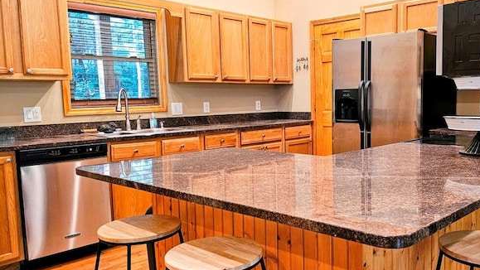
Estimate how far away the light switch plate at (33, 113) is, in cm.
342.0
